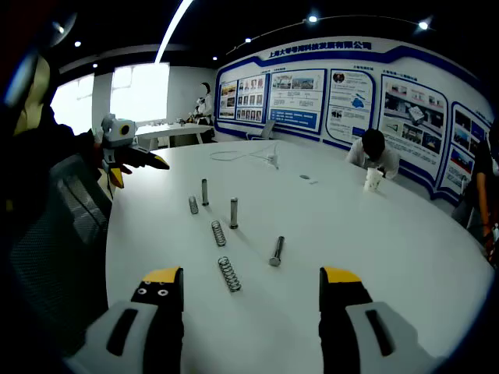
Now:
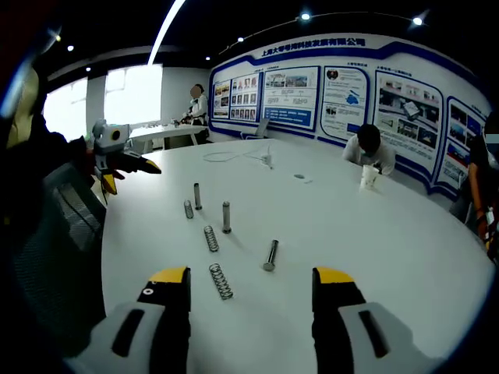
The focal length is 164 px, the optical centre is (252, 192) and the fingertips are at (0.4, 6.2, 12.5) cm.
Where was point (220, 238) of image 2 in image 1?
[227, 233]
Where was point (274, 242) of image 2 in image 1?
[280, 238]
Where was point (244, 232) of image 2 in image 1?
[250, 229]
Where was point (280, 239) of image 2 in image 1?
[285, 236]
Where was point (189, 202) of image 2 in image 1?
[193, 199]
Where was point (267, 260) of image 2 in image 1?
[274, 255]
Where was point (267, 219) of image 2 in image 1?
[273, 216]
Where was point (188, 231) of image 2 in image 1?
[193, 226]
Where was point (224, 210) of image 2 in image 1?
[232, 206]
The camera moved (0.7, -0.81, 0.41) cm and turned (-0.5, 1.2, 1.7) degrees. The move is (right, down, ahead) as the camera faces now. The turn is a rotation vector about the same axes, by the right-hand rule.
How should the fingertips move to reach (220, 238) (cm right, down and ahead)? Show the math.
Same point in image 1: (227, 233)
Lens distortion: small
Corrected for the turn = (227, 233) rotated by (0.5, -1.2, -1.7) degrees = (225, 232)
Shift in y = 232 - 238 = -6 px, too small to triangulate
Depth by eye ≈ 27.1 cm
Right of the camera ≈ -5.5 cm
Down from the camera ≈ 7.8 cm
Offset = (right, down, depth) - fingertips = (-5.5, 7.8, 27.1) - (0.4, 6.2, 12.5) = (-5.9, 1.6, 14.6) cm
Between the fingers? no
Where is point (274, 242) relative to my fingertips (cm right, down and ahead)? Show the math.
Same point in image 1: (280, 238)
Lens distortion: small
Corrected for the turn = (280, 238) rotated by (0.5, -1.2, -1.7) degrees = (278, 236)
Shift in y = 236 - 242 = -6 px, too small to triangulate
Depth by eye ≈ 25.7 cm
Right of the camera ≈ 3.5 cm
Down from the camera ≈ 8.2 cm
Offset = (right, down, depth) - fingertips = (3.5, 8.2, 25.7) - (0.4, 6.2, 12.5) = (3.1, 2.0, 13.2) cm
Between the fingers? no
